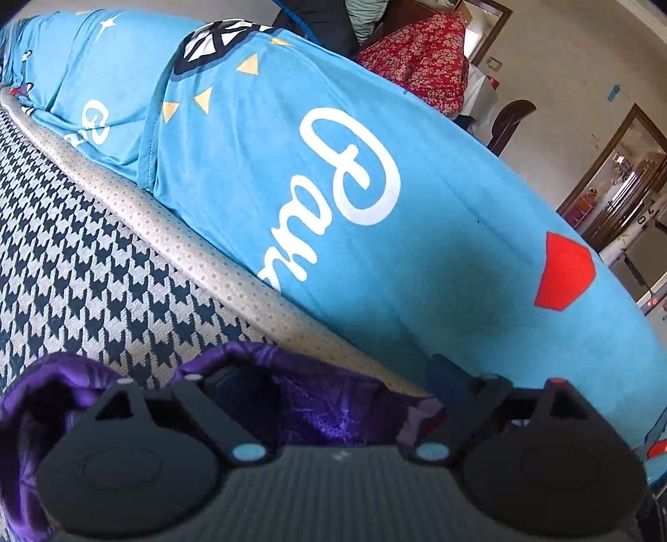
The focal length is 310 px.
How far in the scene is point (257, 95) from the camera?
18.5 centimetres

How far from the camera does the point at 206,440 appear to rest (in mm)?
65

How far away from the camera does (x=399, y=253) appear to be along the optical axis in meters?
0.205

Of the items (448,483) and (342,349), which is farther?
(342,349)

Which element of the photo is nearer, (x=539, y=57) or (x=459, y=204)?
(x=459, y=204)

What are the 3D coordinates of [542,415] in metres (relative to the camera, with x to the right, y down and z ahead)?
(0.056, 0.035, 0.067)

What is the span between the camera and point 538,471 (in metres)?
0.047

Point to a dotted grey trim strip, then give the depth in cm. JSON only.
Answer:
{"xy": [175, 234], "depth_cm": 22.2}

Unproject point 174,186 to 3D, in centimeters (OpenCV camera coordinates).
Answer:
(-13.9, -8.4, 22.3)

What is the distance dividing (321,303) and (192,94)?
198 millimetres

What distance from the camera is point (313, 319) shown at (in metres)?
0.232

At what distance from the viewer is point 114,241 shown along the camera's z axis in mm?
205

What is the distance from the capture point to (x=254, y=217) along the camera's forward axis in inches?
8.61

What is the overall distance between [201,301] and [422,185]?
0.567 ft

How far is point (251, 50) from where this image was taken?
0.179m

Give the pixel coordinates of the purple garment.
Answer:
(325, 405)

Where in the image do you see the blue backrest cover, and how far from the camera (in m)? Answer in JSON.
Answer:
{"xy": [417, 259], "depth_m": 0.203}

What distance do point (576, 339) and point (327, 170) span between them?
230 millimetres

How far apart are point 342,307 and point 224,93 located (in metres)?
0.187

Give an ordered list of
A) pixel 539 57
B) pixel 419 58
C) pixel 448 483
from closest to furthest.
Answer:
pixel 448 483 → pixel 419 58 → pixel 539 57
